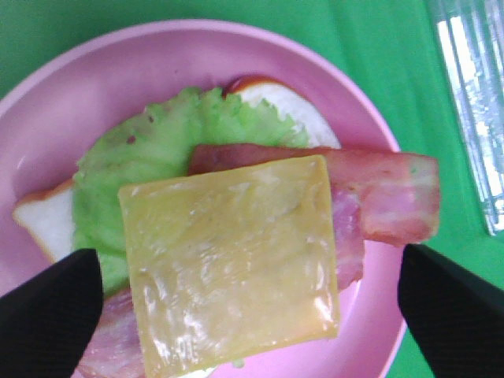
the depth at the cheese seen at 230,248?
164mm

To point directly at the plate seen at 102,82, which way does the arm need to shift in the wrist camera view, upward or downward?
up

Which side of the fingers is the cheese seen at 230,248 on, and how far over?
left by 8mm

Left/right offset of the plate seen at 102,82 with respect to the end effector?
left by 58mm

If the end effector travels 27mm straight along where it's pointed, does it stop short of the plate seen at 102,82? Yes or no?
yes

